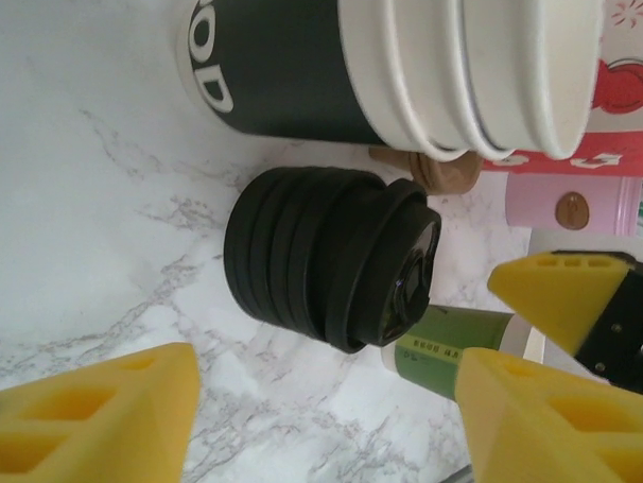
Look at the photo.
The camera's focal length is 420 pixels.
If I'm looking through this camera, how far away is the spot at (x=195, y=185) in millimetres?

189

Check whether the spot at (x=289, y=85) lies at a greater depth than the spot at (x=137, y=84). Reply YES or NO.

NO

Say the depth of the spot at (x=628, y=21). Answer in millimetres.

292

Ranking the spot at (x=592, y=220) and the spot at (x=119, y=16) by distance from the camera, which comes out farther?

spot at (x=592, y=220)

I need the actual distance from the spot at (x=195, y=185) to the spot at (x=119, y=16), not the on-screen one. Answer in millimetres.

71

How far away does the spot at (x=404, y=461) sit from the point where this was shot in millimetres?

416

